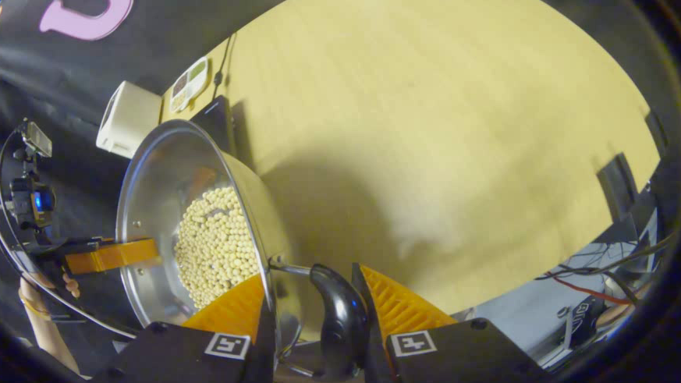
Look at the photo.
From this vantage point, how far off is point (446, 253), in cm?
about 23.8 centimeters
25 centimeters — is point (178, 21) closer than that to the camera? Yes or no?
no
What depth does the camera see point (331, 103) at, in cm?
about 33.3 centimeters
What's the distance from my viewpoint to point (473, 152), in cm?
about 24.5 centimeters
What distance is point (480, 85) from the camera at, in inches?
about 9.8 inches
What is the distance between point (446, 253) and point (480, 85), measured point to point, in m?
about 0.229 meters
